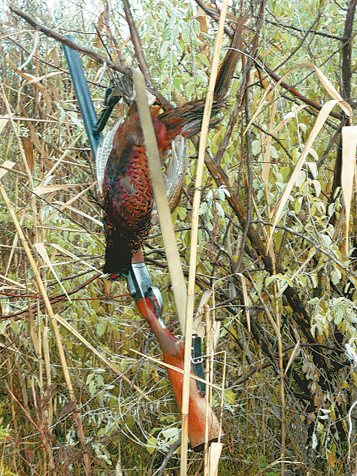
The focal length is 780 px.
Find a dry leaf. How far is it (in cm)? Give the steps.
Pixel: (28, 152)
Opposite edges: (23, 135), (33, 172)
Size in pixels = √((33 − 23)² + (172 − 135)²) = 38 px
Actual size ≈ 10.0 cm
Depth = focal length × actual size / size in pixels = 780 × 10.0 / 38 = 205.3 cm
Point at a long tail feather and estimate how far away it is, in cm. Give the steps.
Pixel: (196, 107)
Opposite edges: (173, 136), (244, 20)
Size in pixels = √((244 − 173)² + (136 − 20)²) = 136 px
Actual size ≈ 30.8 cm
Depth = focal length × actual size / size in pixels = 780 × 30.8 / 136 = 176.6 cm
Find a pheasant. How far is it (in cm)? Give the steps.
Pixel: (136, 168)
Opposite edges: (104, 272), (237, 28)
Size in pixels = √((237 − 104)² + (272 − 28)²) = 278 px
Actual size ≈ 65.3 cm
Depth = focal length × actual size / size in pixels = 780 × 65.3 / 278 = 183.2 cm
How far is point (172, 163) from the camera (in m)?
1.93
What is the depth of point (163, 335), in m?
1.86
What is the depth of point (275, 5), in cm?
234.6
